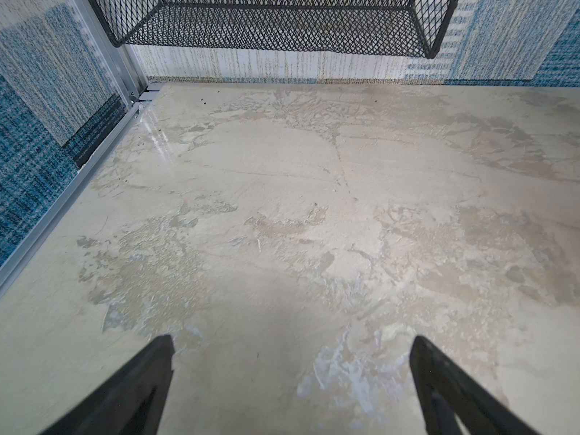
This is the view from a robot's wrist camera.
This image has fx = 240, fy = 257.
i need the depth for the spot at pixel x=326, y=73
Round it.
approximately 38 centimeters
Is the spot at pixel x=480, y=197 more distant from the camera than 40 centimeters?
no
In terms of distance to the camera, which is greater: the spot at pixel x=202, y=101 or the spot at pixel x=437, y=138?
the spot at pixel x=202, y=101
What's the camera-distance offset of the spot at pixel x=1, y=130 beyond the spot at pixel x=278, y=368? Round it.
approximately 9 centimeters
